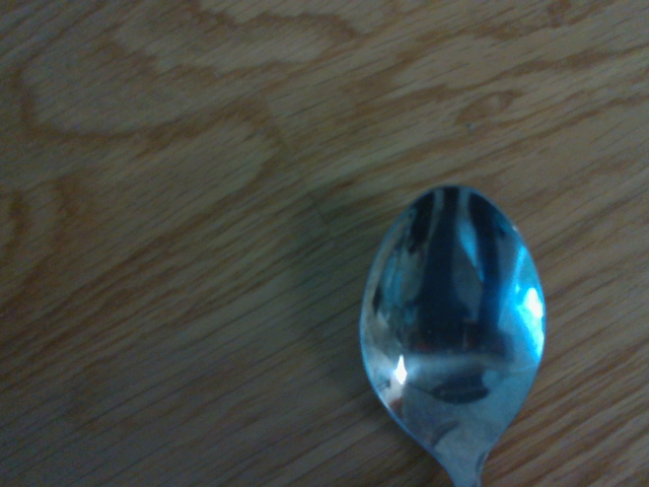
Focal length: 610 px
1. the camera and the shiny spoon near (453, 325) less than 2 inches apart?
No
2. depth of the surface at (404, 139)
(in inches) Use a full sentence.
The z-distance from the camera to the surface at (404, 139) is 6.6 inches.
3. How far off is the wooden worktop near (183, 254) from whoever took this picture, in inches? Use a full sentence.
Looking through the camera, the wooden worktop near (183, 254) is about 6.5 inches away.
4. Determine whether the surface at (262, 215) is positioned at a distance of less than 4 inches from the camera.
No
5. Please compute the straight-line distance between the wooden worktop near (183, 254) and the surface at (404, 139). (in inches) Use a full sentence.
A straight line from the wooden worktop near (183, 254) to the surface at (404, 139) would be 2.7 inches long.
